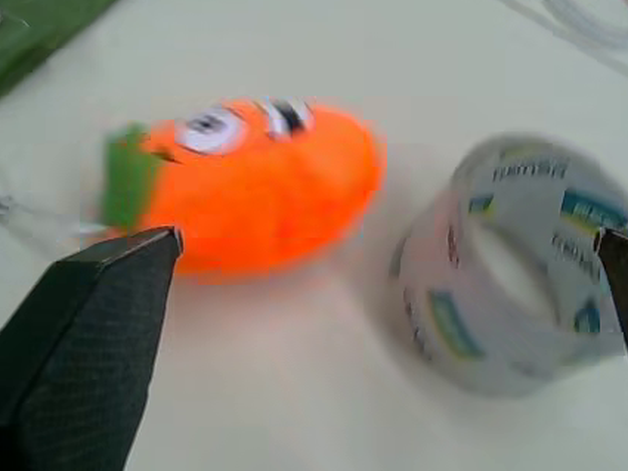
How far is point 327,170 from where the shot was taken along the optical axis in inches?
7.44

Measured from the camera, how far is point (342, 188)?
19.1 centimetres

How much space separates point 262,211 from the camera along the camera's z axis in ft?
0.597

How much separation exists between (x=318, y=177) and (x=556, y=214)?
0.098m

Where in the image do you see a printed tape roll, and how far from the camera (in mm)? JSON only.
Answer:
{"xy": [517, 266], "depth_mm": 235}

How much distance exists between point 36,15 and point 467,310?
206 mm

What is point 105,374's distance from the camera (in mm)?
74

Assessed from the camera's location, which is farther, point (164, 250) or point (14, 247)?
point (14, 247)

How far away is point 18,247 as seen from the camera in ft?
0.660

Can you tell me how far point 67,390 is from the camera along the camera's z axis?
65 millimetres

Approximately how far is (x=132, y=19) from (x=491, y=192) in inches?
7.09

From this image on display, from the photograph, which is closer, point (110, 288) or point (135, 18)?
point (110, 288)

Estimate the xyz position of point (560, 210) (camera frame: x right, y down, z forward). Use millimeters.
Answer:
(94, -10, 218)

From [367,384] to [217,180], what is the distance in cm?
8.6

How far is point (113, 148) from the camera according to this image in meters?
0.187

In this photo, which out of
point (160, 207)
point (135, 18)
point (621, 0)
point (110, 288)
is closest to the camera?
point (110, 288)

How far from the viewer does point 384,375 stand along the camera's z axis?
0.207m

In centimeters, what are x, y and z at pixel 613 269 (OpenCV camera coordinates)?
(5.1, 0.6, 9.5)
